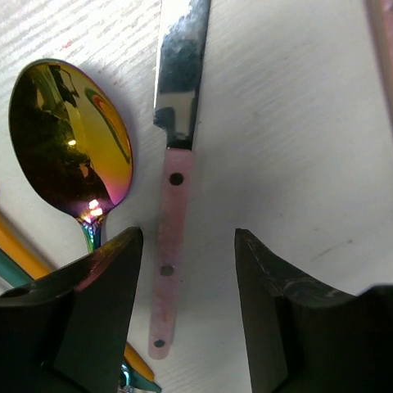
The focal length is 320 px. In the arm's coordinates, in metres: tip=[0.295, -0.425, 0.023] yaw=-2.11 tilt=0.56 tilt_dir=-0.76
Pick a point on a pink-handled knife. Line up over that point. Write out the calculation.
Pink-handled knife: pixel (172, 205)
Where the gripper would land: (186, 233)
Gap right in the image ≈ -0.006 m
Gap up in the image ≈ 0.015 m
Image right, in the arm's axes = (cos(yaw), sin(yaw)) = (cos(-2.11), sin(-2.11)) = (-0.513, -0.858)
Image up, in the arm's axes = (-sin(yaw), cos(yaw)) = (0.858, -0.513)
Move = gap right · image right + gap up · image up = -0.006 · (-0.513, -0.858) + 0.015 · (0.858, -0.513) = (0.016, -0.003) m
New position = tip + move = (0.295, -0.425) + (0.016, -0.003) = (0.311, -0.428) m
Length of the move = √(0.016² + (-0.003)²) = 0.016 m
Already lined up (within 0.02 m)? 0.016 < 0.02, so yes
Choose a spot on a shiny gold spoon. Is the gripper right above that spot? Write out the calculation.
Shiny gold spoon: pixel (70, 139)
Where the gripper would land: (186, 233)
Gap right in the image ≈ -0.040 m
Gap up in the image ≈ 0.049 m
Image right, in the arm's axes = (cos(yaw), sin(yaw)) = (cos(-2.11), sin(-2.11)) = (-0.513, -0.858)
Image up, in the arm's axes = (-sin(yaw), cos(yaw)) = (0.858, -0.513)
Move = gap right · image right + gap up · image up = -0.040 · (-0.513, -0.858) + 0.049 · (0.858, -0.513) = (0.063, 0.009) m
New position = tip + move = (0.295, -0.425) + (0.063, 0.009) = (0.358, -0.416) m
Length of the move = √(0.063² + 0.009²) = 0.064 m
Lined up (within 0.02 m)? 0.064 ≥ 0.02, so no
